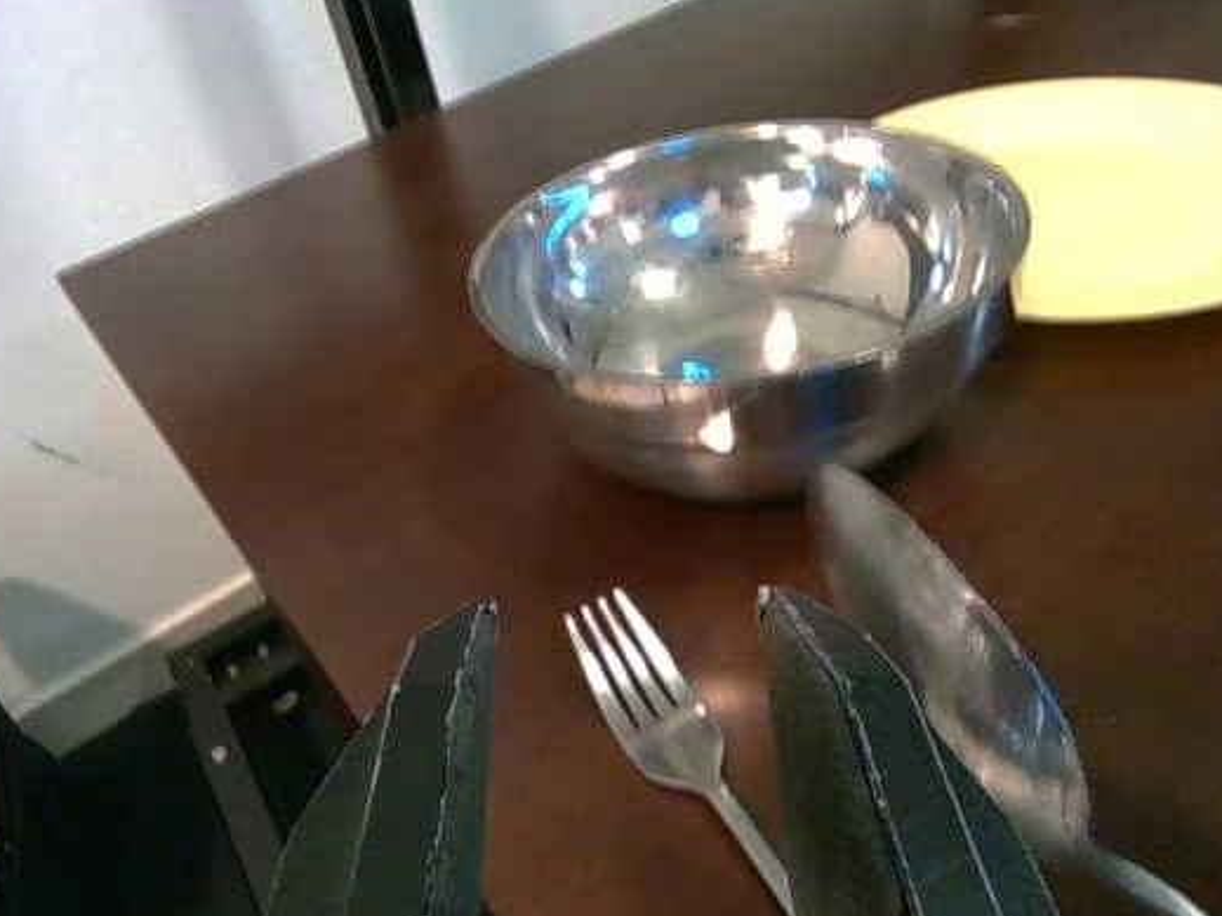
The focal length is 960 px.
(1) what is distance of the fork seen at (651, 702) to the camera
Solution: around 24.7 cm
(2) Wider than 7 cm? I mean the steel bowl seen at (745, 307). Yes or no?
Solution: yes
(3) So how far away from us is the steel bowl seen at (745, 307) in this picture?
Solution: around 32.6 cm
